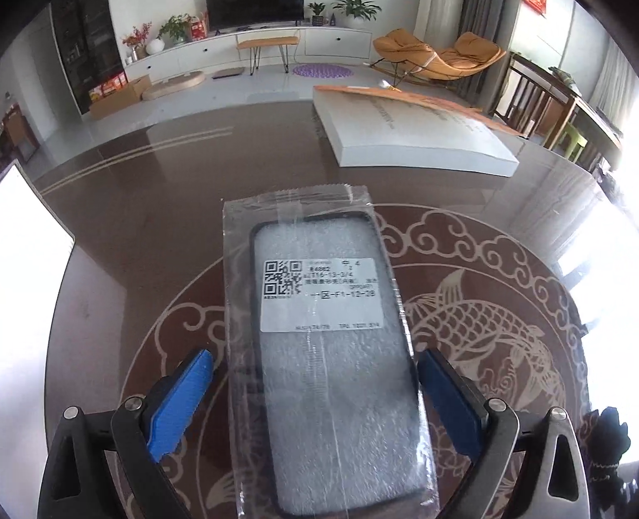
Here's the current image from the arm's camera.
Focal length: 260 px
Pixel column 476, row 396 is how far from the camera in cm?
6.7 cm
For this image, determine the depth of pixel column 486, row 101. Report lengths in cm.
155.0 cm
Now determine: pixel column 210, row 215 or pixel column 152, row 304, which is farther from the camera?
pixel column 210, row 215
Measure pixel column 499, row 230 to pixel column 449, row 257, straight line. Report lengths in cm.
7.2 cm
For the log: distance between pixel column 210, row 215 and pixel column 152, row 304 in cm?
7.3 cm
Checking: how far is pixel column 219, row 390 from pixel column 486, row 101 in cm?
254.0 cm
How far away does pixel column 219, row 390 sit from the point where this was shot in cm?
10.9 cm
